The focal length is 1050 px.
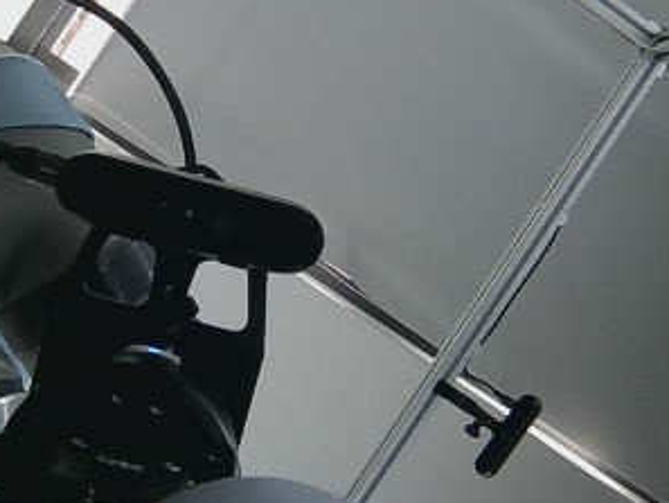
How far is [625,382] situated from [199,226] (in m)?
2.607

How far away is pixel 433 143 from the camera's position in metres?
2.661

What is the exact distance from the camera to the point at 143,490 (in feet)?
0.942

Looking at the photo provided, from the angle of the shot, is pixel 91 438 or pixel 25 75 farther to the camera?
pixel 25 75

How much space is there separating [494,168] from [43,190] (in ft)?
7.536

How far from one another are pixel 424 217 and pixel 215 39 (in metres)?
0.686

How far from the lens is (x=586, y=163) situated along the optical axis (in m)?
1.460

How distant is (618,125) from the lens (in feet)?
4.811

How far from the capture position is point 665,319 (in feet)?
9.236

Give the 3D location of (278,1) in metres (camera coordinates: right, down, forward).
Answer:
(-0.136, -0.607, 2.534)

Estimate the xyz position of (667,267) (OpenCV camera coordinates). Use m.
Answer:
(0.837, 0.039, 2.806)

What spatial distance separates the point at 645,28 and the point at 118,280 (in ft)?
3.910

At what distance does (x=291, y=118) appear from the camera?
2574 mm

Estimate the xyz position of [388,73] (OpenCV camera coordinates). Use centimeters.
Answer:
(13.1, -43.9, 261.5)

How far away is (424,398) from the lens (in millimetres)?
1438

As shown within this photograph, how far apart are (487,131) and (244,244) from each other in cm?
240.3

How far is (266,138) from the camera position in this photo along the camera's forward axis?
8.419 ft

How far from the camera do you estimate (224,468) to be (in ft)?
1.035

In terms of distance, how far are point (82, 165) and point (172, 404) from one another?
83 mm
